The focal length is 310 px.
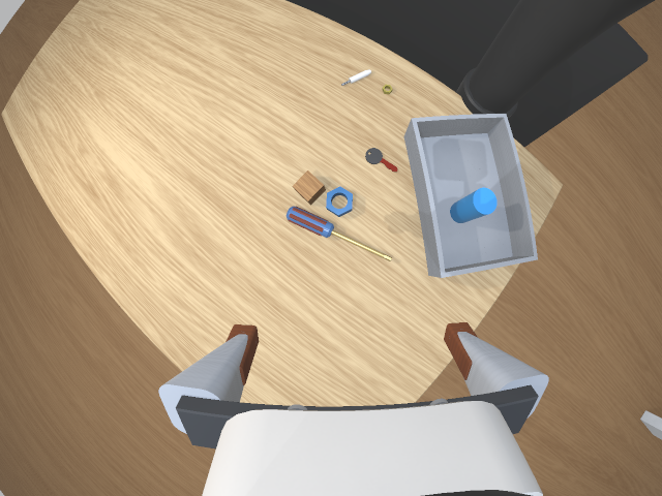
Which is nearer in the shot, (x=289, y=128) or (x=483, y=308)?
(x=483, y=308)

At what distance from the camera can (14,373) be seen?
3.846 ft

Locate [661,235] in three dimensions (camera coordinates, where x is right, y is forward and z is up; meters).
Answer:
(1.712, 0.956, 0.067)

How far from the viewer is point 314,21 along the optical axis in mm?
414

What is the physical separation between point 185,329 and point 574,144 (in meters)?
1.522

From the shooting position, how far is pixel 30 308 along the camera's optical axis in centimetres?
116.7

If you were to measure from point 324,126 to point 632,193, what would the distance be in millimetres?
1573

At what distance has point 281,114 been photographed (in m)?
0.409

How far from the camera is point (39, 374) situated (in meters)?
1.150

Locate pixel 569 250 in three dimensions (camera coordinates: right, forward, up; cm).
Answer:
(96.3, 100.3, -1.0)

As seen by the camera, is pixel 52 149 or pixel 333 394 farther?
pixel 52 149

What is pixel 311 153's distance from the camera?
0.404 metres

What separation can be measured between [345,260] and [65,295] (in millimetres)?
1553

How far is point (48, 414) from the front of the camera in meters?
1.140

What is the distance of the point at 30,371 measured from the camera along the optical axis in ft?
3.800

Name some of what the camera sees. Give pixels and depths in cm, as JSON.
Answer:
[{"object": "key", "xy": [379, 158], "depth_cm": 39.4}, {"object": "screwdriver", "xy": [324, 228], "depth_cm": 37.8}, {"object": "nut", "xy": [335, 193], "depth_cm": 38.4}, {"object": "cube", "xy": [309, 187], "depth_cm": 37.4}, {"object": "cylinder", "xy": [474, 206], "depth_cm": 30.4}, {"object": "bin", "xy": [455, 175], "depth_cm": 38.7}]

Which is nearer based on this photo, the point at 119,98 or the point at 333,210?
the point at 333,210

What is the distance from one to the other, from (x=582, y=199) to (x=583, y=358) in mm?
681
